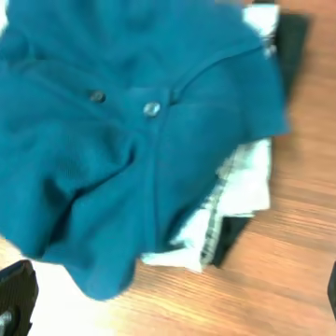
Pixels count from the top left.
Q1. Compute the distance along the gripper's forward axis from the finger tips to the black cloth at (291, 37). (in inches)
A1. about 9.3 in

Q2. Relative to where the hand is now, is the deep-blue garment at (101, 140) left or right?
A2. left

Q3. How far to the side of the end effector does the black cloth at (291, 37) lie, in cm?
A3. 9.9 cm right

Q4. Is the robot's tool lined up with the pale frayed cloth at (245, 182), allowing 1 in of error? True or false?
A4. false

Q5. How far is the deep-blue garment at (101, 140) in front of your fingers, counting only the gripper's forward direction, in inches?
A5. about 4.9 in

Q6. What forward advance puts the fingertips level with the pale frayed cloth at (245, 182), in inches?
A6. about 5.8 in

